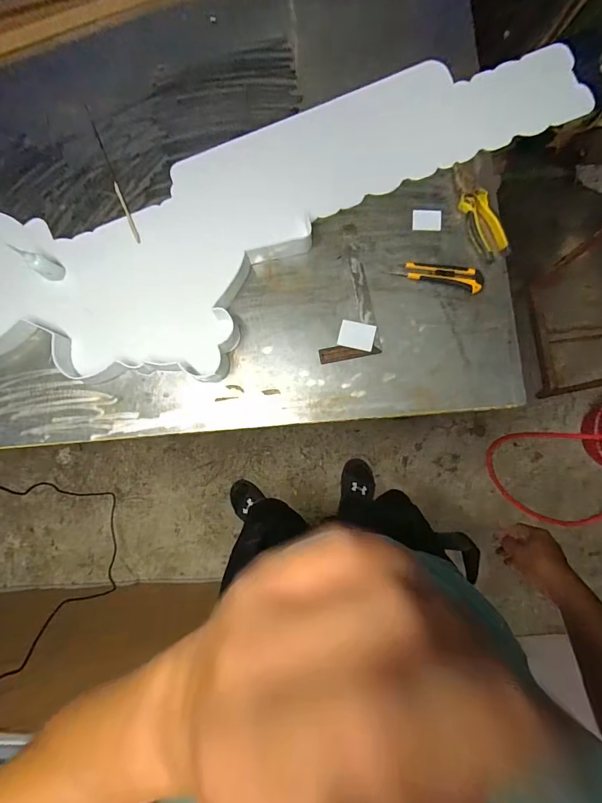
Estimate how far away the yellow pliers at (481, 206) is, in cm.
72.0
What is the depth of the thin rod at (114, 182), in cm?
78.9
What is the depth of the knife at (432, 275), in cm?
71.5
